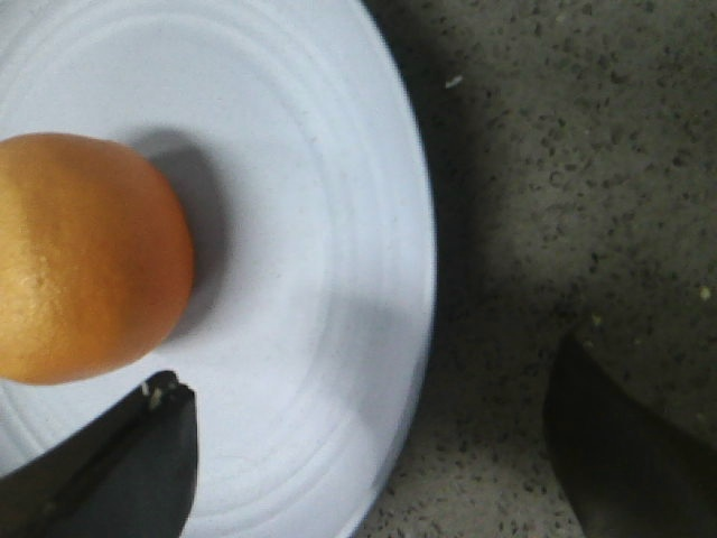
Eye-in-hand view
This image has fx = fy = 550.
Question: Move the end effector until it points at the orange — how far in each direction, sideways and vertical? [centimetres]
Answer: 6.8 cm left, then 2.1 cm up.

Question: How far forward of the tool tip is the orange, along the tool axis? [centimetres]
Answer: 3.3 cm.

